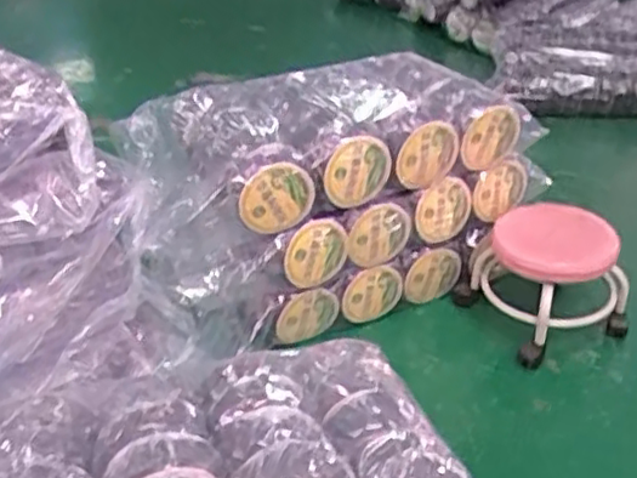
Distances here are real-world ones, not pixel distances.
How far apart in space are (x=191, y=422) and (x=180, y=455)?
0.269 feet

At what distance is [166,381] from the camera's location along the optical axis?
1.231m

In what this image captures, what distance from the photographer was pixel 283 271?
161.9cm

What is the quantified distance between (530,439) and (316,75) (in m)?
0.918

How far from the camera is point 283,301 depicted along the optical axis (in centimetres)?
166.9

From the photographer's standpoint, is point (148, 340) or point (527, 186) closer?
point (148, 340)

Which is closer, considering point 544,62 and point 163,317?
point 163,317

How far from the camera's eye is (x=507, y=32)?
9.257 feet

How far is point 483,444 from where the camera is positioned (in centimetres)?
153.7

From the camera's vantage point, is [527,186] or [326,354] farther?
[527,186]

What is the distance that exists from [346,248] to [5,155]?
0.686 meters

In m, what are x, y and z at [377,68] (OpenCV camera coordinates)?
(0.138, -0.396, 1.847)

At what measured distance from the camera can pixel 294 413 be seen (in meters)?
1.177

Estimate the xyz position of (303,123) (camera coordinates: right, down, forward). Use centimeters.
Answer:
(-3.0, -23.6, 162.2)

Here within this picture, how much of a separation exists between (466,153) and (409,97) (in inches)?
6.62

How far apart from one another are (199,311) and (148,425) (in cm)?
50.6

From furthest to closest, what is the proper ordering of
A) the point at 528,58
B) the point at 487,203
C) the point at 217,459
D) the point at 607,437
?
1. the point at 528,58
2. the point at 487,203
3. the point at 607,437
4. the point at 217,459

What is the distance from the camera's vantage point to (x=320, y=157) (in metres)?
1.576

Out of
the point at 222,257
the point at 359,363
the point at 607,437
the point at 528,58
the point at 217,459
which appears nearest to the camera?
the point at 217,459

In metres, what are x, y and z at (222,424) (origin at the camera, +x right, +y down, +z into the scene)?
(-0.140, 0.270, 1.165)

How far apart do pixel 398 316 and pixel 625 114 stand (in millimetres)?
1267

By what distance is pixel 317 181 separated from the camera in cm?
154.2

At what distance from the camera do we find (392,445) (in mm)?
1123
